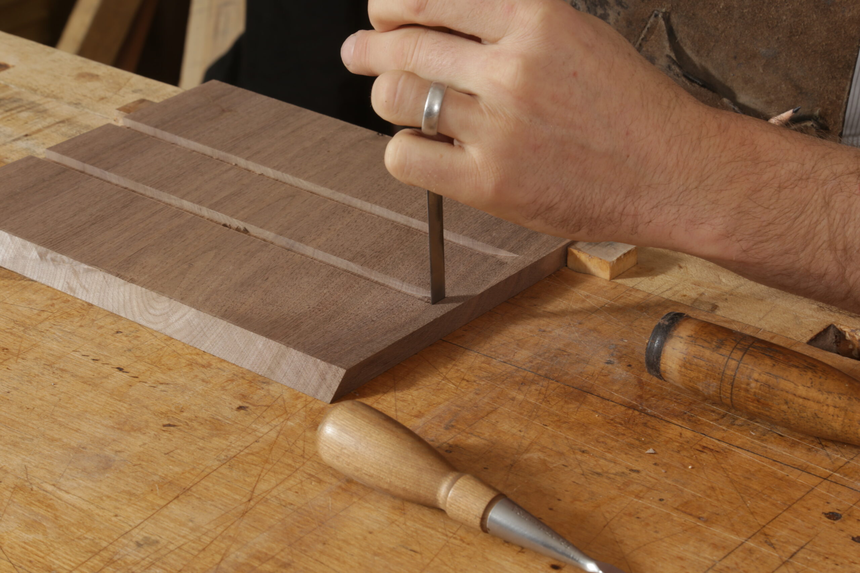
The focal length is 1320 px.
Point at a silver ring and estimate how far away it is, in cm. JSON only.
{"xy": [432, 108], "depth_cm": 56.2}
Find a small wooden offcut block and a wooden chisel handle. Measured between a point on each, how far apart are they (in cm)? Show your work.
Small wooden offcut block: pixel (601, 258), depth ≈ 66.4 cm
Wooden chisel handle: pixel (399, 462), depth ≈ 52.3 cm
Difference in the image plane ≈ 12.9 cm
Depth difference = 66.4 − 52.3 = 14.1 cm
Distance = √(difference in the image plane² + depth difference²) = √(12.9² + 14.1²) = 19.1 cm
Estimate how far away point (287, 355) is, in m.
0.59
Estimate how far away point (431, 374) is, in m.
0.60
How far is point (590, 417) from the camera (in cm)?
57.5
